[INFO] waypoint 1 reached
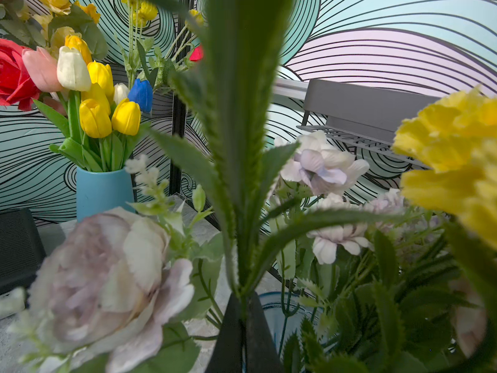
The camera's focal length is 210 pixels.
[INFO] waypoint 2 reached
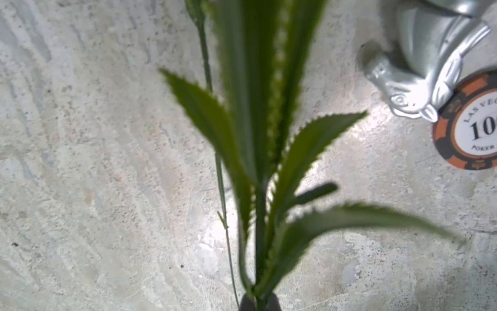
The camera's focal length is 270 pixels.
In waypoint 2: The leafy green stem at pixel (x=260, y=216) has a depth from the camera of 8.8 centimeters.
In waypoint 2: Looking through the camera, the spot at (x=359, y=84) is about 11.0 centimeters away.
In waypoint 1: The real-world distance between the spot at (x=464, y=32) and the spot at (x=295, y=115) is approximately 25.7 centimeters.
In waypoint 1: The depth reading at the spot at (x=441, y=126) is 8.2 centimeters.
